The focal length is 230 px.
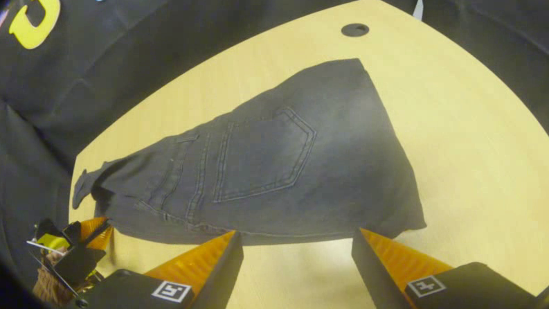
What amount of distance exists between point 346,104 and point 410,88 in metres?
0.12

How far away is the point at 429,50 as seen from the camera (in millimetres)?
281

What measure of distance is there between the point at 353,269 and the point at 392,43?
42.3 cm

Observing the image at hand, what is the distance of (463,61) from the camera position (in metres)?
0.24

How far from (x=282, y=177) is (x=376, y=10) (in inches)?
21.08

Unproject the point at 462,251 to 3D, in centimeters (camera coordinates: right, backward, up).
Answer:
(18.7, -14.5, -11.8)

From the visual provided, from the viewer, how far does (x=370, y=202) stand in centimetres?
18.6

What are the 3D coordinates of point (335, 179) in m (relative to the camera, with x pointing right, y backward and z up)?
(0.058, -0.207, -0.028)

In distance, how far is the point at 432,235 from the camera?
17.1cm

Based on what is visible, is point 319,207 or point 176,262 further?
point 319,207

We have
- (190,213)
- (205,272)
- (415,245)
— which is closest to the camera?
(205,272)

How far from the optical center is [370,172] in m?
0.20

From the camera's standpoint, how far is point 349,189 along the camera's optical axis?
0.20 m

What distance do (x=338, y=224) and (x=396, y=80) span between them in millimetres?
257

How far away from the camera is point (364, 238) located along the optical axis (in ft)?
0.44

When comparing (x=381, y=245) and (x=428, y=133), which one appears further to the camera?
(x=428, y=133)

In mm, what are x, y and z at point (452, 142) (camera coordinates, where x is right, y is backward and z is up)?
(213, -204, 14)

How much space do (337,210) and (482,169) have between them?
185 millimetres

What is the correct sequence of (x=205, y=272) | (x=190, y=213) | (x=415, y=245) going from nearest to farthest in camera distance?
1. (x=205, y=272)
2. (x=415, y=245)
3. (x=190, y=213)

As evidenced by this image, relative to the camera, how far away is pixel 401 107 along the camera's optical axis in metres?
0.26

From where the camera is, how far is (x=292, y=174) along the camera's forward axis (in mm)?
228

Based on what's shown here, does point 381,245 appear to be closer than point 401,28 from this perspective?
Yes

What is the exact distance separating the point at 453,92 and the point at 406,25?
0.800 ft
